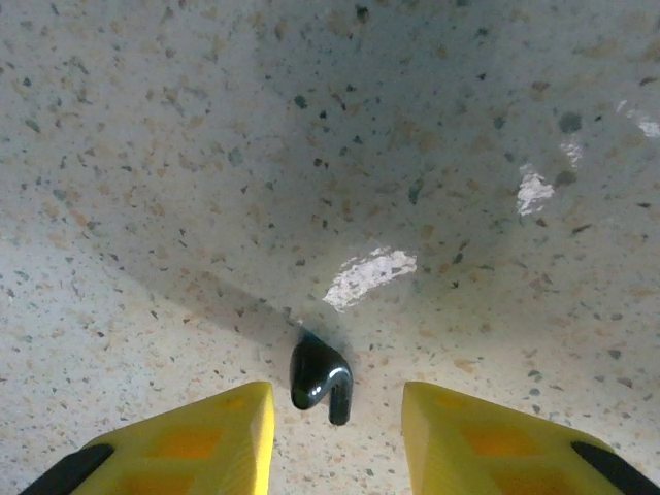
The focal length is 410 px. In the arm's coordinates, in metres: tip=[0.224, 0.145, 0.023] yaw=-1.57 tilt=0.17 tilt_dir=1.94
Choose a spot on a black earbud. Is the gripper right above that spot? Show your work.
Black earbud: pixel (320, 380)
Spot straight below the gripper: (342, 373)
Gap right in the picture: about -0.005 m
Gap up in the picture: about 0.002 m
Picture right, in the arm's axes = (cos(yaw), sin(yaw)) = (cos(-1.57), sin(-1.57)) = (0.001, -1.000)
Picture up, in the arm's axes = (-sin(yaw), cos(yaw)) = (1.000, 0.001)
Move = gap right * picture right + gap up * picture up = -0.005 * (0.001, -1.000) + 0.002 * (1.000, 0.001) = (0.002, 0.005) m
New position = tip + move = (0.224, 0.145) + (0.002, 0.005) = (0.226, 0.150) m
Distance to move = sqrt(0.002^2 + 0.005^2) = 0.005 m
Lined up (within 0.02 m)? 0.005 < 0.02, so yes
